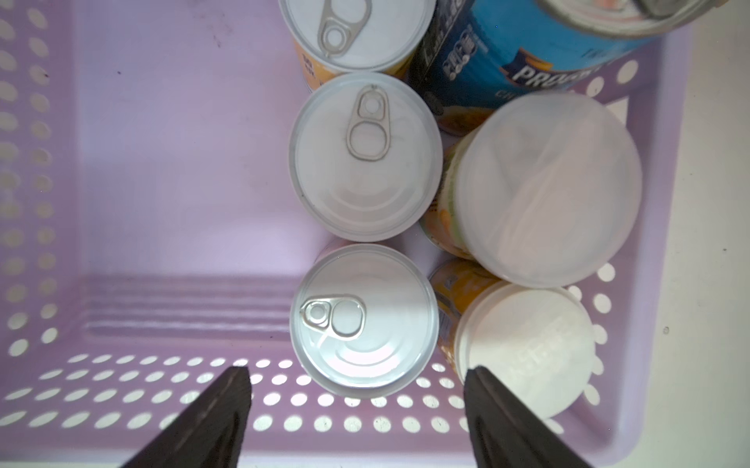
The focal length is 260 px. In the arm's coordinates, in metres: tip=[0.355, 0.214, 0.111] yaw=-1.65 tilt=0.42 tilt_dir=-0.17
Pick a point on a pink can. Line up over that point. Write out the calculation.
Pink can: at (363, 320)
Spot straight below the gripper: (360, 333)
Error right in the picture ≈ 0.002 m
Error up in the picture ≈ 0.006 m
Picture right, in the arm's axes = (cos(yaw), sin(yaw)) = (cos(-1.65), sin(-1.65)) = (-0.079, -0.997)
Picture up, in the arm's axes = (-sin(yaw), cos(yaw)) = (0.997, -0.079)
Move = error right × picture right + error up × picture up = 0.002 × (-0.079, -0.997) + 0.006 × (0.997, -0.079) = (0.006, -0.002) m
New position = tip + move = (0.355, 0.214) + (0.006, -0.002) = (0.361, 0.212) m
Length of the move = √(0.006² + (-0.002)²) = 0.006 m
Already lined up (within 0.02 m)? 0.006 < 0.02, so yes
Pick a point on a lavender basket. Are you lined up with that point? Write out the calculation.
Lavender basket: at (121, 408)
Spot straight below the gripper: (360, 333)
Error right in the picture ≈ -0.121 m
Error up in the picture ≈ -0.036 m
Picture right, in the arm's axes = (cos(yaw), sin(yaw)) = (cos(-1.65), sin(-1.65)) = (-0.079, -0.997)
Picture up, in the arm's axes = (-sin(yaw), cos(yaw)) = (0.997, -0.079)
Move = error right × picture right + error up × picture up = -0.121 × (-0.079, -0.997) + (-0.036) × (0.997, -0.079) = (-0.026, 0.123) m
New position = tip + move = (0.355, 0.214) + (-0.026, 0.123) = (0.329, 0.337) m
Length of the move = √((-0.026)² + 0.123²) = 0.126 m
Lined up (within 0.02 m)? 0.126 ≥ 0.02, so no
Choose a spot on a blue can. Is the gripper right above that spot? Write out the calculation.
Blue can: at (527, 44)
Spot straight below the gripper: (360, 333)
Error right in the picture ≈ 0.057 m
Error up in the picture ≈ 0.114 m
Picture right, in the arm's axes = (cos(yaw), sin(yaw)) = (cos(-1.65), sin(-1.65)) = (-0.079, -0.997)
Picture up, in the arm's axes = (-sin(yaw), cos(yaw)) = (0.997, -0.079)
Move = error right × picture right + error up × picture up = 0.057 × (-0.079, -0.997) + 0.114 × (0.997, -0.079) = (0.109, -0.066) m
New position = tip + move = (0.355, 0.214) + (0.109, -0.066) = (0.464, 0.148) m
Length of the move = √(0.109² + (-0.066)²) = 0.127 m
Lined up (within 0.02 m)? 0.127 ≥ 0.02, so no
